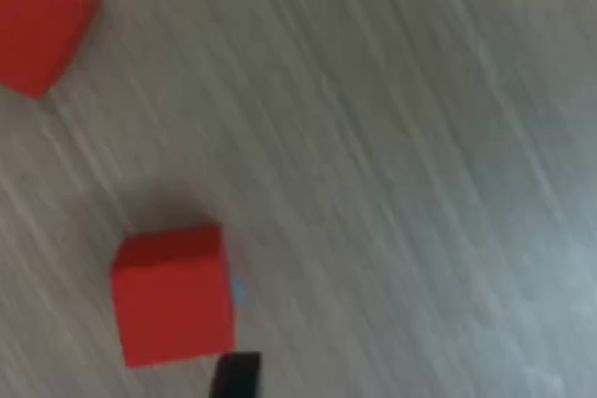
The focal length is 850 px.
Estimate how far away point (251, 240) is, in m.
0.226
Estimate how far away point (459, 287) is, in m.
0.234
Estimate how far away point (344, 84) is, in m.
0.222
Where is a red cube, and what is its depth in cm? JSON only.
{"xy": [171, 291], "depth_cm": 19.9}
